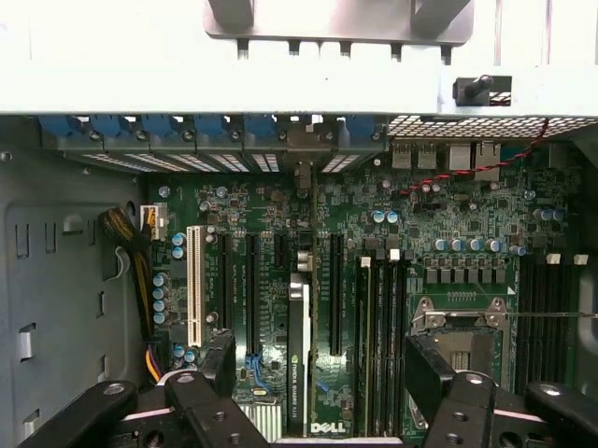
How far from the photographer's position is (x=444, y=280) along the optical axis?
269mm

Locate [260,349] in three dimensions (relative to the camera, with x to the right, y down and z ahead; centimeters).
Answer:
(-2.8, 9.0, 27.4)

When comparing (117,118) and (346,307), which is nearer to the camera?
(117,118)

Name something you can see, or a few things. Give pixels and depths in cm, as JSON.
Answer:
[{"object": "gpu", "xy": [299, 358], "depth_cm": 20.9}, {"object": "CPU socket", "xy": [463, 326], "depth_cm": 27.5}]

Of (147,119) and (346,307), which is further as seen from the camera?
(346,307)

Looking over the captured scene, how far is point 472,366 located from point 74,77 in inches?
11.87

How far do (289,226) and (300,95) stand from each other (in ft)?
0.516

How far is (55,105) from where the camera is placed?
11.8 cm

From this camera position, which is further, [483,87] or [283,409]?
[283,409]

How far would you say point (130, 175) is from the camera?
24.9 cm

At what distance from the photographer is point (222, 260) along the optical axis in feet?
0.873

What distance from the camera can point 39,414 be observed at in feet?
0.526

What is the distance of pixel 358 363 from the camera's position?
0.275 metres

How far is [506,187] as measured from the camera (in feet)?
0.896

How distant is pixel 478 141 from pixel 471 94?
135 millimetres

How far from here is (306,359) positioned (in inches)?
8.30

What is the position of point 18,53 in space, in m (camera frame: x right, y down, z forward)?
(-0.213, -0.133, 0.276)

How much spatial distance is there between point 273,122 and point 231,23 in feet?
0.554
